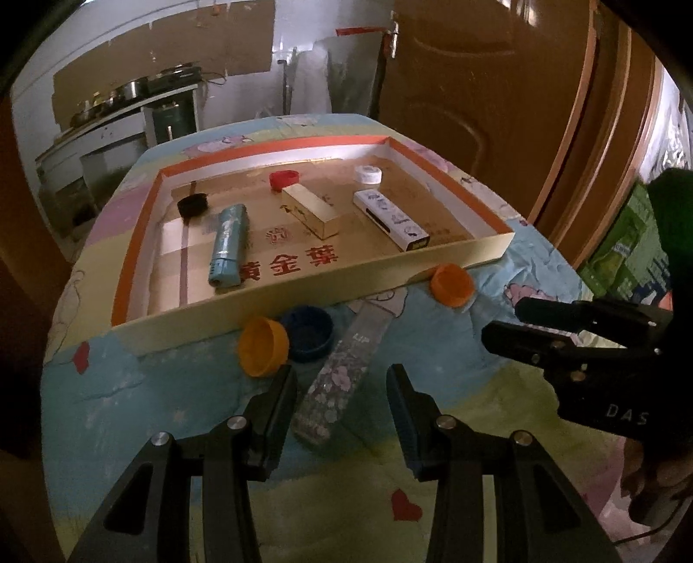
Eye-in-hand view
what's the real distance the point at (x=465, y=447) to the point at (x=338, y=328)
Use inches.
4.0 inches.
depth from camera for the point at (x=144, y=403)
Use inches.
4.3 inches.
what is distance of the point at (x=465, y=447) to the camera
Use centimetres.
6.3 centimetres.
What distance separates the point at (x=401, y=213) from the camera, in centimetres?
21.2 centimetres.
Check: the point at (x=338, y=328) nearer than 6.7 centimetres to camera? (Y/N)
N.
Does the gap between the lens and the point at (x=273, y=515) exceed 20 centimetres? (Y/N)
N.
